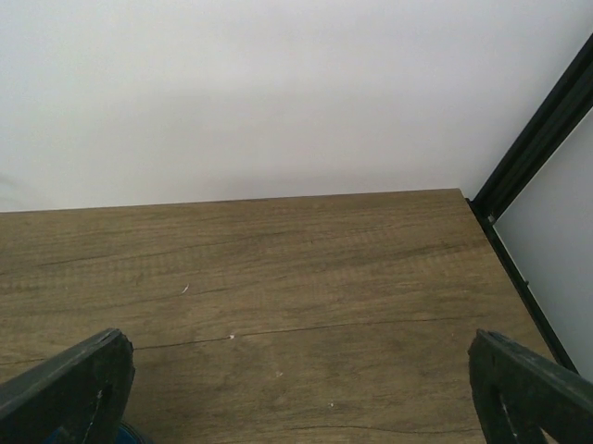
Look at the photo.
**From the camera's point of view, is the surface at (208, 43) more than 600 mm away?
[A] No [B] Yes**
A

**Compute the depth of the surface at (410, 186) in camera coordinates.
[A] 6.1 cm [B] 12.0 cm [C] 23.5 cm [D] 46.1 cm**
D

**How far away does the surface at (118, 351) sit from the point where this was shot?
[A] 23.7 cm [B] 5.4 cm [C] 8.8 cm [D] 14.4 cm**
C

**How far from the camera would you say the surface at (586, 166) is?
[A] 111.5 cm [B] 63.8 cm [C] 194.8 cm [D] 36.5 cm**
D

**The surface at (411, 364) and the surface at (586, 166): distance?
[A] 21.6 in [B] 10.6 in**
B

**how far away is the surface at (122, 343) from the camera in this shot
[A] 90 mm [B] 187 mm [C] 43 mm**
A

